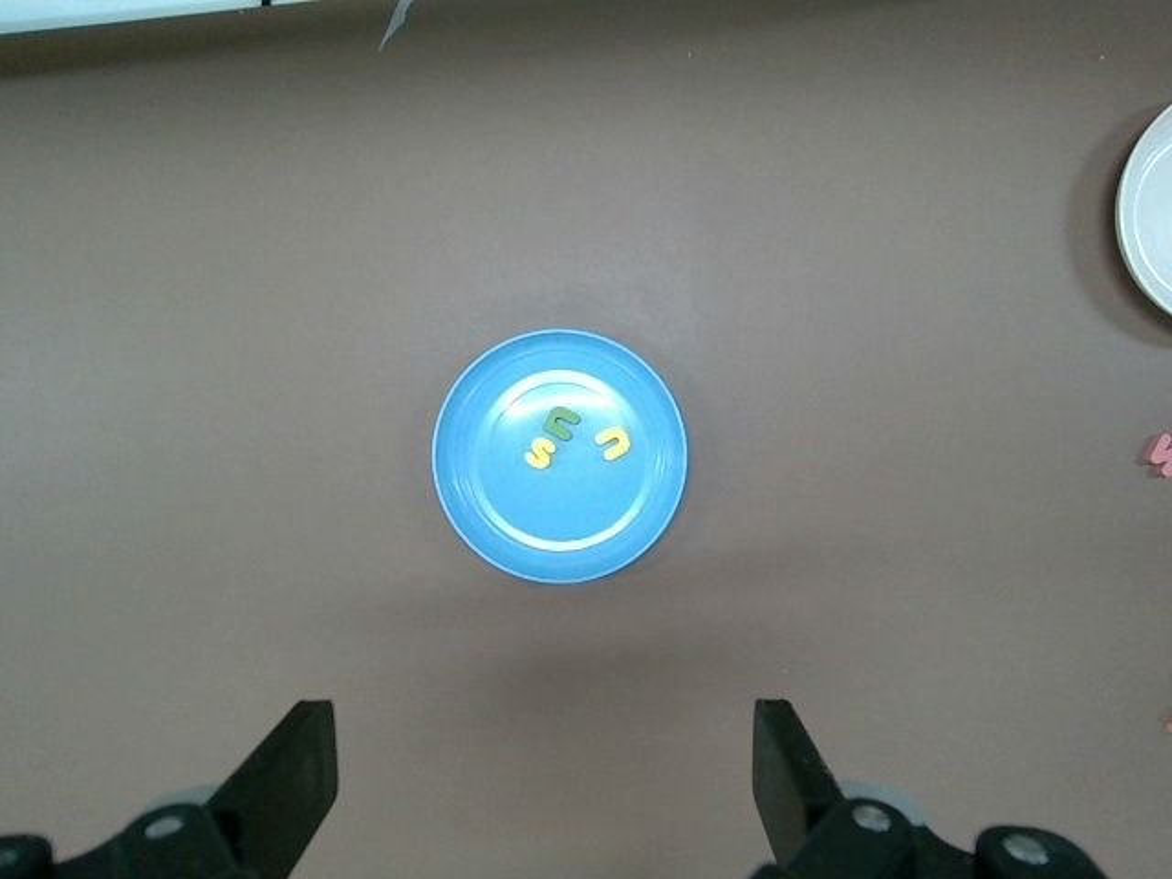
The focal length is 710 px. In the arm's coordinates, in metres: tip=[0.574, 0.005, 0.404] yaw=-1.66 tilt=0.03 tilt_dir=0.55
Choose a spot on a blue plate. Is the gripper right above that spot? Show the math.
Blue plate: pixel (559, 449)
Where the gripper would land: (590, 495)
Error right in the picture ≈ -0.024 m
Error up in the picture ≈ 0.037 m
Picture right, in the arm's axes = (cos(yaw), sin(yaw)) = (cos(-1.66), sin(-1.66)) = (-0.089, -0.996)
Picture up, in the arm's axes = (-sin(yaw), cos(yaw)) = (0.996, -0.089)
Move = error right × picture right + error up × picture up = -0.024 × (-0.089, -0.996) + 0.037 × (0.996, -0.089) = (0.039, 0.021) m
Goal = tip + move = (0.574, 0.005) + (0.039, 0.021) = (0.613, 0.026) m
Distance to move = √(0.039² + 0.021²) = 0.044 m
Lined up (within 0.02 m)? 0.044 ≥ 0.02, so no
